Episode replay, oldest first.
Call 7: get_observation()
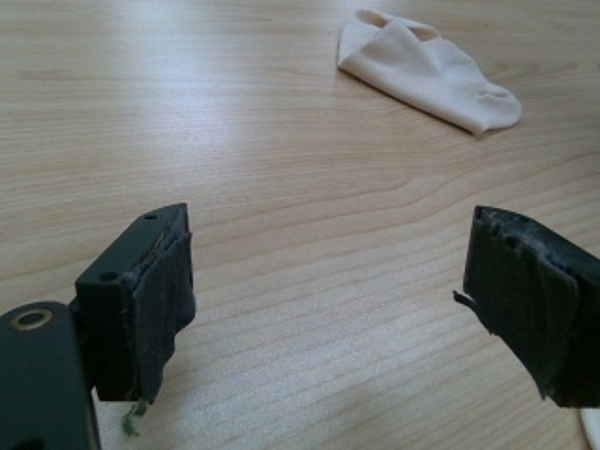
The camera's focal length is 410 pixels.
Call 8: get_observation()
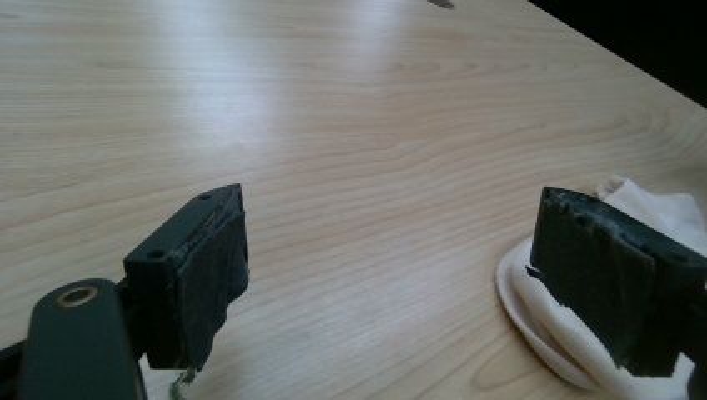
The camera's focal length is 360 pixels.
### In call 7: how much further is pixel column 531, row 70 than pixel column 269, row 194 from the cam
0.148 metres.

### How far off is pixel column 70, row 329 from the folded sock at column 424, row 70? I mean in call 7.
0.227 metres.

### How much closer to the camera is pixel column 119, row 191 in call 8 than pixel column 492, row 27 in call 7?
0.204 metres.

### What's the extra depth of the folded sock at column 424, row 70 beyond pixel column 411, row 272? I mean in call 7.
0.082 metres.

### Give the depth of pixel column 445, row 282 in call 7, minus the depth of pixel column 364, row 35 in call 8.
-0.175 metres.

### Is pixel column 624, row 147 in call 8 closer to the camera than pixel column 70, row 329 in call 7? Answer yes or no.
No.

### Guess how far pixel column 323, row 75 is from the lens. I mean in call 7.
0.230 metres.

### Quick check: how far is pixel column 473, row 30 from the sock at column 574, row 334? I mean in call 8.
0.382 metres.

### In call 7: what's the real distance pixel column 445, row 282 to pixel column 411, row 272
0.013 metres.

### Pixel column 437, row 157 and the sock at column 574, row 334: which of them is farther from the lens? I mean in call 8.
Pixel column 437, row 157.

